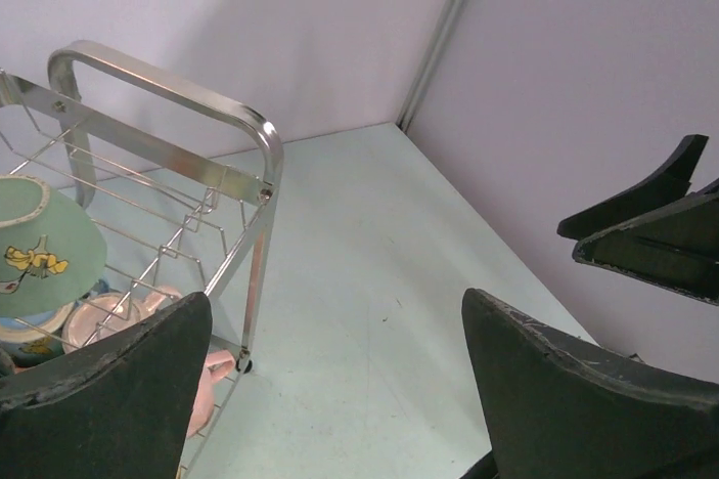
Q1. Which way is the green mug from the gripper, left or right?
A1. Left.

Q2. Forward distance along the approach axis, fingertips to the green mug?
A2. 0.072 metres.

